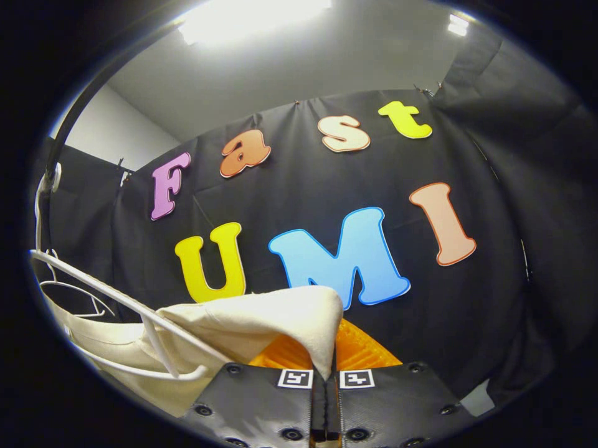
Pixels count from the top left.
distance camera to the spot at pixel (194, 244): 25.7 inches.
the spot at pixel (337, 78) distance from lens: 55.6 inches.
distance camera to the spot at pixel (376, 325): 18.6 inches.
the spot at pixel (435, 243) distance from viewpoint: 19.6 inches.
